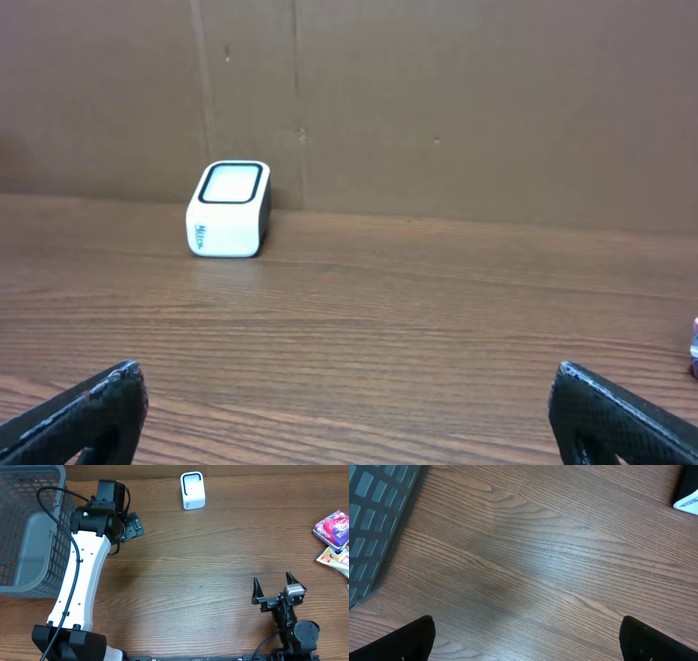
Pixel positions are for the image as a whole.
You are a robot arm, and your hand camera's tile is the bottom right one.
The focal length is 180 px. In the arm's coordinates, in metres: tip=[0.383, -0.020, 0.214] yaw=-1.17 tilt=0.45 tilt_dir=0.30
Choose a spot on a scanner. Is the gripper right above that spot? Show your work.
Scanner: at (686, 498)
Spot straight below the gripper: (517, 581)
Gap right in the picture ≈ 0.272 m
Gap up in the picture ≈ 0.140 m
Picture right, in the arm's axes = (cos(yaw), sin(yaw)) = (cos(-1.17), sin(-1.17)) = (0.390, -0.921)
Picture up, in the arm's axes = (-sin(yaw), cos(yaw)) = (0.921, 0.390)
Move = gap right · picture right + gap up · picture up = 0.272 · (0.390, -0.921) + 0.140 · (0.921, 0.390) = (0.235, -0.196) m
Target = tip + move = (0.383, -0.020) + (0.235, -0.196) = (0.618, -0.216) m
Length of the move = √(0.235² + (-0.196)²) = 0.306 m
Lined up (within 0.02 m)? 0.306 ≥ 0.02, so no
